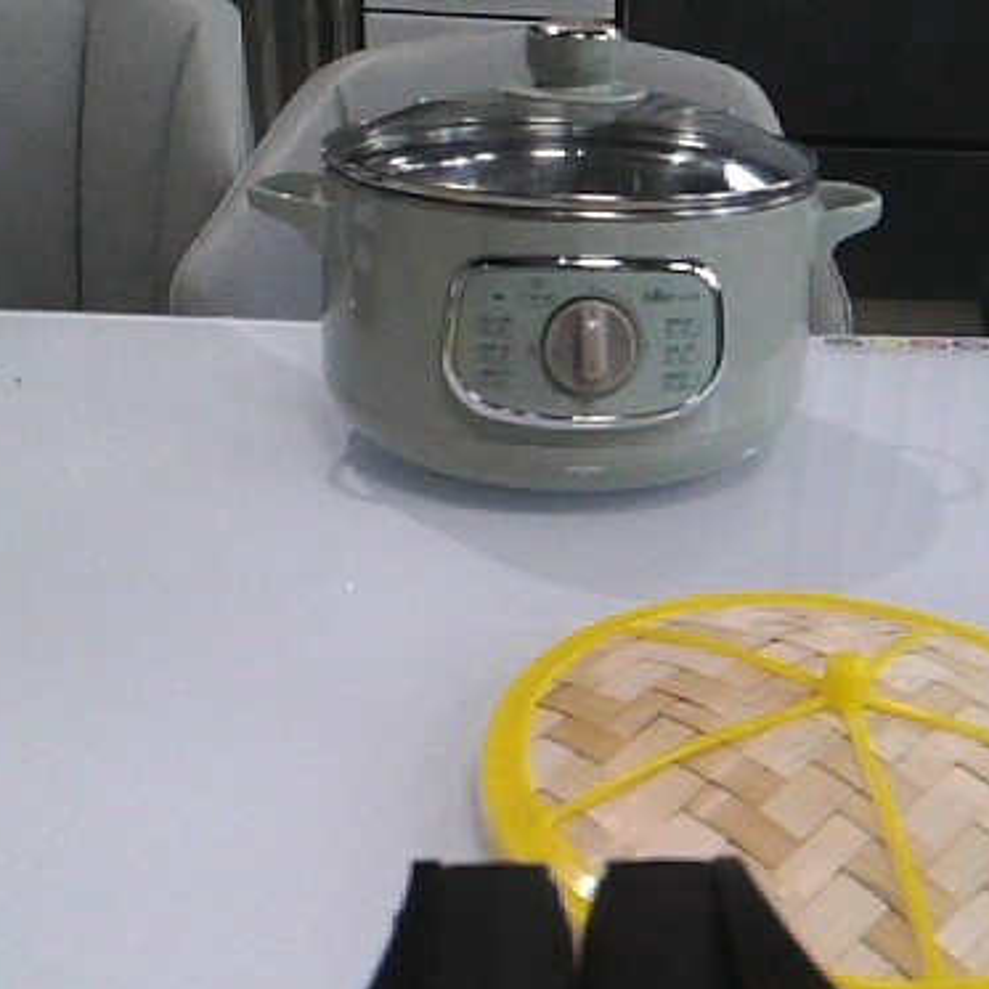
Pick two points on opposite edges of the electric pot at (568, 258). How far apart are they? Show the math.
Actual span ≈ 25.9 cm
Edge pixels: (332, 134), (786, 418)
Apparent span = sqrt((786 - 332)^2 + (418 - 134)^2) = 536 px
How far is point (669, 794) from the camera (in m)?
0.373
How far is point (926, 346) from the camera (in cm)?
87.2
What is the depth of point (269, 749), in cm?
43.6
